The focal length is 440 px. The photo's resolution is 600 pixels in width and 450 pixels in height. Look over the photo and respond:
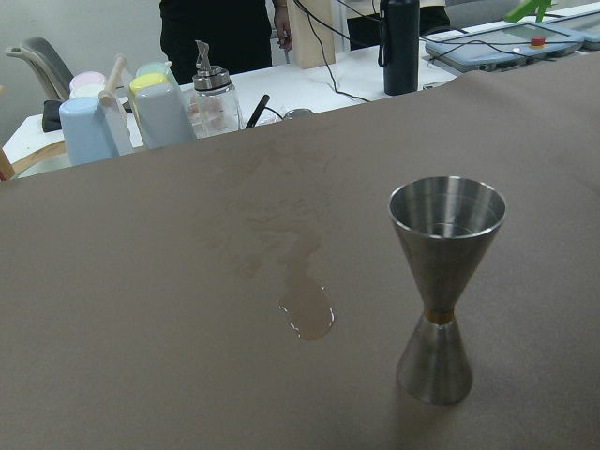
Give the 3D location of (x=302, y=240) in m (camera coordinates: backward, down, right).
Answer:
(-0.369, 0.011, 0.002)

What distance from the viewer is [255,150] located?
20.84 inches

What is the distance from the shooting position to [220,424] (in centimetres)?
24.1

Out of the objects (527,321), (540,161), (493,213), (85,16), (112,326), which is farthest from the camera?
(85,16)

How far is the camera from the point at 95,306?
33.4 centimetres

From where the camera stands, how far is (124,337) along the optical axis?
304 millimetres

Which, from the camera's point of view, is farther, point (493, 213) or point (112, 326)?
point (112, 326)

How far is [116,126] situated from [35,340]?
0.350 metres

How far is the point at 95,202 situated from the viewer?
47.2 cm

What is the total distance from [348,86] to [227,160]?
58.0 centimetres

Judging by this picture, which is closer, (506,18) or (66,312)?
(66,312)

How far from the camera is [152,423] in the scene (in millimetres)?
247

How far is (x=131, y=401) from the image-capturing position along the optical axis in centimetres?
26.0

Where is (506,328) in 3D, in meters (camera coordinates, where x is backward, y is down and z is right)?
(-0.269, 0.063, 0.128)

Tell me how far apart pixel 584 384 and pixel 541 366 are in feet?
0.071

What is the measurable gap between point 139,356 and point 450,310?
0.200 m

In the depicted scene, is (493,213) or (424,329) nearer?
(493,213)

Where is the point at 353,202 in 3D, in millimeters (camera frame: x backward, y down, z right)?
(-408, -24, 50)

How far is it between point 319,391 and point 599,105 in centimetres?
49.2

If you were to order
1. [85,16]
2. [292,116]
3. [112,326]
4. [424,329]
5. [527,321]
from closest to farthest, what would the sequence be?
[424,329] → [527,321] → [112,326] → [292,116] → [85,16]

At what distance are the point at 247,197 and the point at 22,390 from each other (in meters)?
0.246

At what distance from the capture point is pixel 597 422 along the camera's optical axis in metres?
0.216

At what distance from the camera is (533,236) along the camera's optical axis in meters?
0.336
